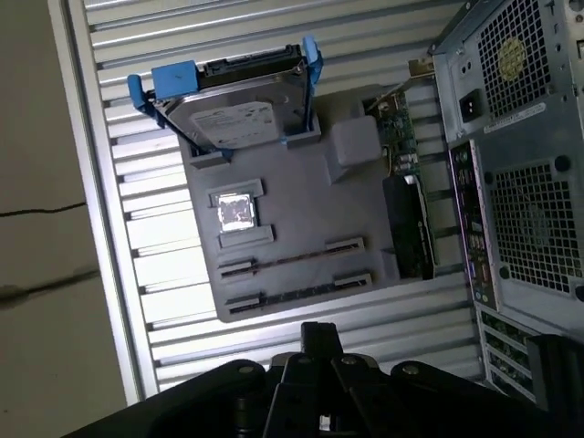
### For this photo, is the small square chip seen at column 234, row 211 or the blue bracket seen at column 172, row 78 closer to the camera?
The blue bracket

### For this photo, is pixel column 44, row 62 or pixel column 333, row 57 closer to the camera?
Pixel column 333, row 57

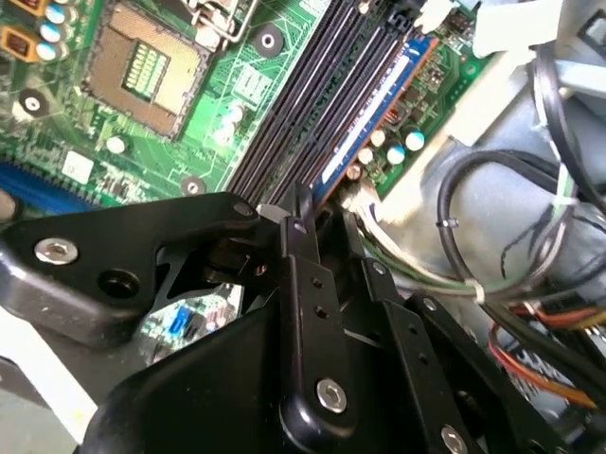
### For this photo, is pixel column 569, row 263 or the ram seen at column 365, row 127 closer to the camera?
The ram seen at column 365, row 127

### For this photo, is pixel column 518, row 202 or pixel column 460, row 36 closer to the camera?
Pixel column 460, row 36

